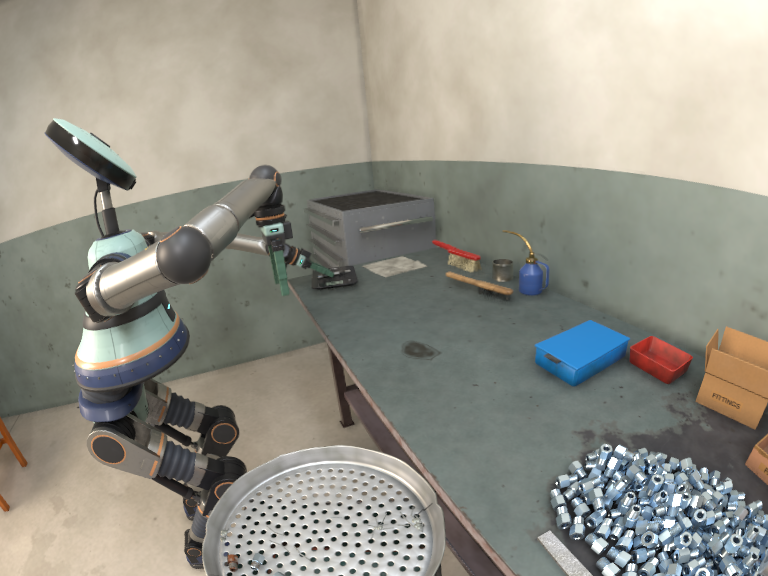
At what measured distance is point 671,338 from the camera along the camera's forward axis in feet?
2.694

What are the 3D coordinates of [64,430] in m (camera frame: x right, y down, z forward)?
(-1.937, 0.864, 1.671)

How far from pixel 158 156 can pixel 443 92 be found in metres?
1.561

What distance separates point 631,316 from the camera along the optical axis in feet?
3.083

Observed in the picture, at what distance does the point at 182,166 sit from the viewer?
1.913 meters

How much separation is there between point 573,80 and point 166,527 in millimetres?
2114

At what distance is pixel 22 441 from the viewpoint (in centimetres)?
151.4

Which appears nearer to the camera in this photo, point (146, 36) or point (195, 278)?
point (195, 278)

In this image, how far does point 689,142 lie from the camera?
0.659 m

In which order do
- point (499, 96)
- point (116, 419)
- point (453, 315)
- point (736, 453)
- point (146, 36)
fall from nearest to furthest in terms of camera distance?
point (736, 453) → point (116, 419) → point (453, 315) → point (499, 96) → point (146, 36)

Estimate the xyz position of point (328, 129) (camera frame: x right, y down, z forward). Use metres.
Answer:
(-0.337, -0.962, 2.201)

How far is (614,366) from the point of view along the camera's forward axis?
29.39 inches

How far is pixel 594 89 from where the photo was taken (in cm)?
86.2

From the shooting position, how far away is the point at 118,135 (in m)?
1.695

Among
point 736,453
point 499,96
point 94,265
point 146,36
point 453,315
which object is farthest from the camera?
point 146,36

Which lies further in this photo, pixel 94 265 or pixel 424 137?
pixel 424 137

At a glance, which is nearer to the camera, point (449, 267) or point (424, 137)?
point (449, 267)

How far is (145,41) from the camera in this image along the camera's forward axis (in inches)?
62.30

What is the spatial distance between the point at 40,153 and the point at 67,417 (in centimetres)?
162.3

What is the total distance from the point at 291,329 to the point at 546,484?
84.99 inches

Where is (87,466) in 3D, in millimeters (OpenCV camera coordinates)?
(-1522, 916, 1427)

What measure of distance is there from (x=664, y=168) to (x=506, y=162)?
0.615 metres

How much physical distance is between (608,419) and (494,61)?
1.198 meters
